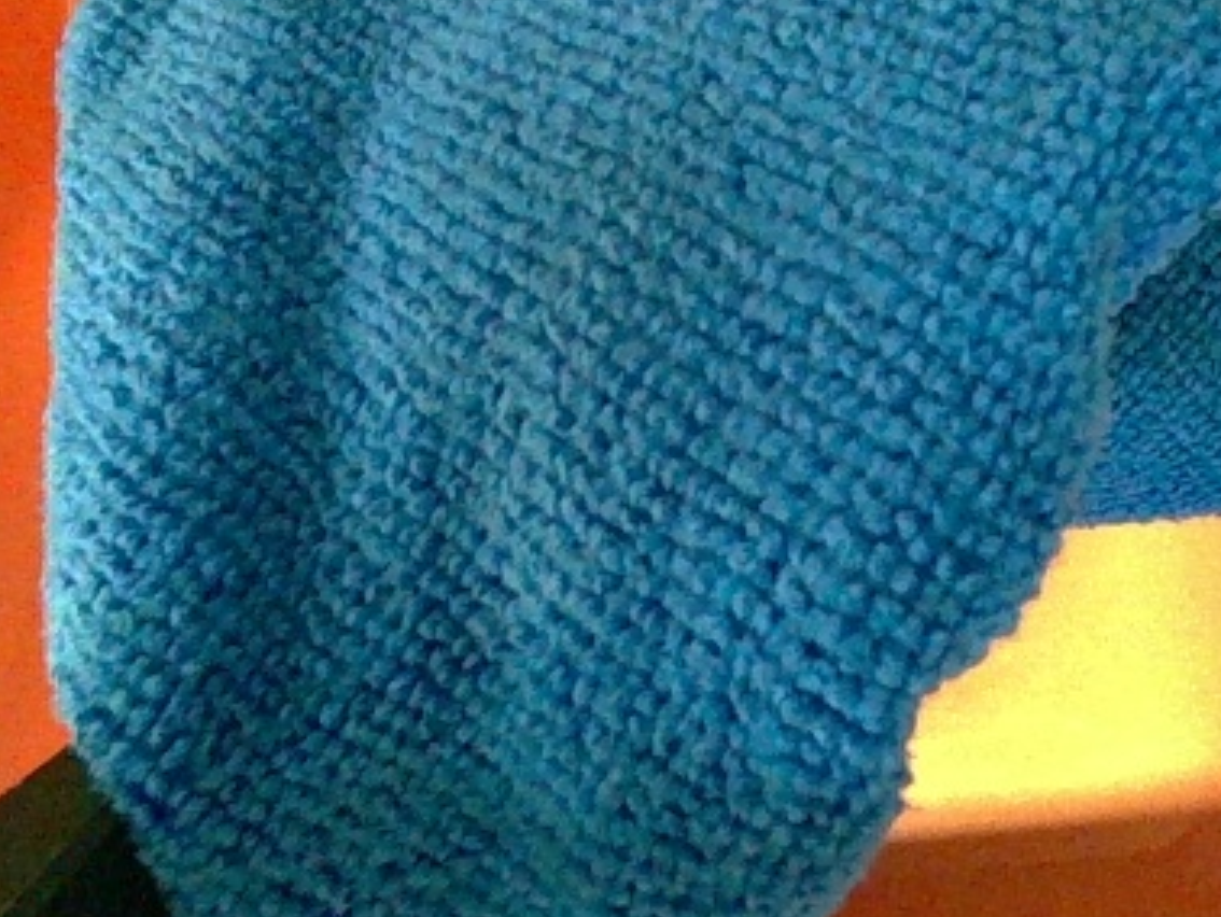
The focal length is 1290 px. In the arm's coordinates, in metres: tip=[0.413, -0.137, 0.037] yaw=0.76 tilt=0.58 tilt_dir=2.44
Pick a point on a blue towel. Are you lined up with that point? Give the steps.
Blue towel: at (670, 337)
Where the gripper would land: (769, 672)
Offset right in the image ≈ -0.006 m
Offset up in the image ≈ 0.023 m
Image right, in the arm's axes = (cos(yaw), sin(yaw)) = (cos(0.76), sin(0.76)) = (0.725, 0.689)
Image up, in the arm's axes = (-sin(yaw), cos(yaw)) = (-0.689, 0.725)
Move = offset right × image right + offset up × image up = -0.006 × (0.725, 0.689) + 0.023 × (-0.689, 0.725) = (-0.020, 0.013) m
Goal = tip + move = (0.413, -0.137) + (-0.020, 0.013) = (0.393, -0.124) m
Length of the move = √((-0.020)² + 0.013²) = 0.024 m
Lined up (within 0.02 m)? 0.024 ≥ 0.02, so no
